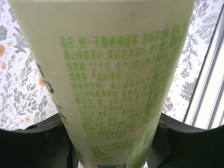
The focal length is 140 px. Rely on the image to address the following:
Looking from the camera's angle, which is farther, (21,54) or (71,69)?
(21,54)

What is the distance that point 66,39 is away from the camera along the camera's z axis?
0.043 metres

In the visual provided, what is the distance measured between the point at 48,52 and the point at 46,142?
4.1 cm

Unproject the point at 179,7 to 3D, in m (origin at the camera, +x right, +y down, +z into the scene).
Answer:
(0.022, -0.024, 0.043)

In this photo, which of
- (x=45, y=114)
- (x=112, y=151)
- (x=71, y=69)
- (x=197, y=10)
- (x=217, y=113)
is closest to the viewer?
(x=71, y=69)

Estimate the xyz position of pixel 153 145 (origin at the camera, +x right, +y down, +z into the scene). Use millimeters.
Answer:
(29, 42, 92)

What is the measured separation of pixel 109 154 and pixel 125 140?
0.047ft

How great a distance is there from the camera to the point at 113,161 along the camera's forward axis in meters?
0.080

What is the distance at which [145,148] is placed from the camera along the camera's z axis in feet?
0.281

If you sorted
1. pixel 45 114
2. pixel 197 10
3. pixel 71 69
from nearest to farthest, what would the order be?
1. pixel 71 69
2. pixel 197 10
3. pixel 45 114

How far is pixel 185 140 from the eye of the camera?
56 mm

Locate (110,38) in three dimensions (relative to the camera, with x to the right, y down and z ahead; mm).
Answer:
(0, -14, 43)

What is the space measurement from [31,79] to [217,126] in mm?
476

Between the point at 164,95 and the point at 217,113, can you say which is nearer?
the point at 164,95

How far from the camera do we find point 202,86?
288 mm

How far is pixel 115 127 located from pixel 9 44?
1.720ft

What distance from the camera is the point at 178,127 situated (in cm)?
7.4

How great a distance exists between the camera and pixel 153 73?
53 mm

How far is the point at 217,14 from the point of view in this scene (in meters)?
0.295

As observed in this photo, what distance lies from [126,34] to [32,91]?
42.6cm

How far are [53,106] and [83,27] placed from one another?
0.372m

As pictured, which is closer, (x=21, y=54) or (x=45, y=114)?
(x=45, y=114)

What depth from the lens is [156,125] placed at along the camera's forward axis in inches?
3.09
